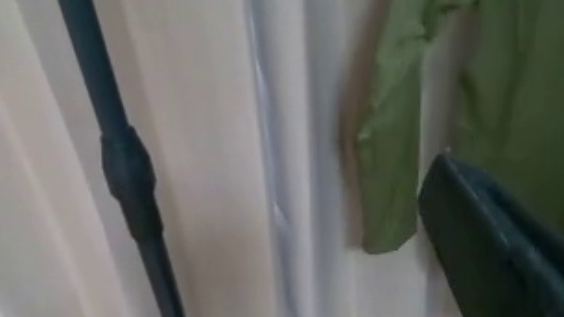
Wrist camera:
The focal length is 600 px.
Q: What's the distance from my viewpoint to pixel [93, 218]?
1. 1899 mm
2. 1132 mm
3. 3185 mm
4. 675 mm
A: 4
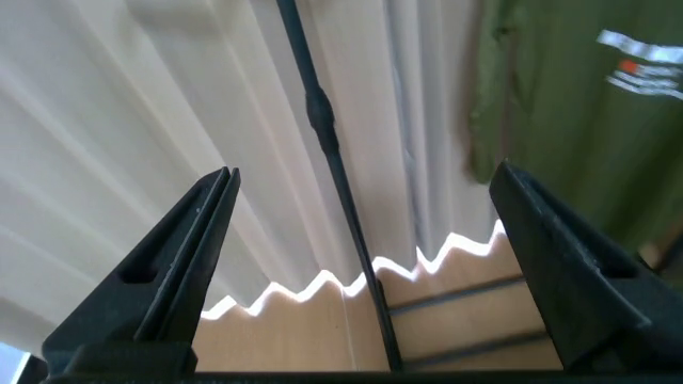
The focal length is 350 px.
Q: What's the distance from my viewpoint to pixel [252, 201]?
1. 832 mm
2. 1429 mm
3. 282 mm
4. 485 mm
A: 1
